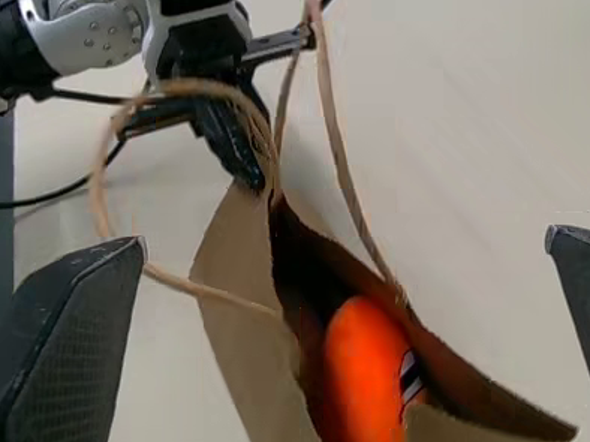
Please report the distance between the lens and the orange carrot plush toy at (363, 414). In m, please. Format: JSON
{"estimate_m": 0.238}
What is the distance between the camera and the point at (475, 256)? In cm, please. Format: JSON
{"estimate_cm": 40.4}
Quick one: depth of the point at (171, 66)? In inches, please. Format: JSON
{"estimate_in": 12.8}
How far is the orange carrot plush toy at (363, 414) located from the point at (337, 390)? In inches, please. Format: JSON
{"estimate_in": 0.6}
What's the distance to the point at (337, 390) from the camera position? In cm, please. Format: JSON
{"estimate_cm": 24.8}
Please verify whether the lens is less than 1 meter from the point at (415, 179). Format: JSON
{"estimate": true}
